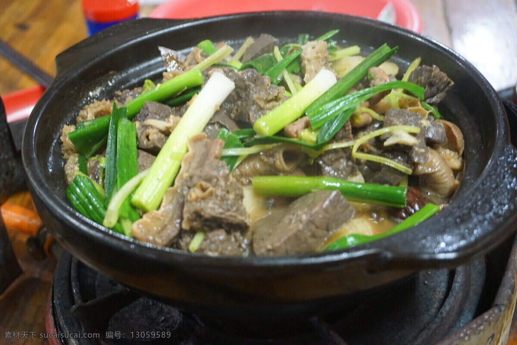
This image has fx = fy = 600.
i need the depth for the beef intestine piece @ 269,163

29.1cm

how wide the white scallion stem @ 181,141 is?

1.0cm

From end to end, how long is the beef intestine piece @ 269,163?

3.6cm

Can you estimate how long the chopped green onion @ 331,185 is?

7.2cm

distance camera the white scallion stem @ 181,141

29.2cm

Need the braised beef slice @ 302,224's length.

4.6cm

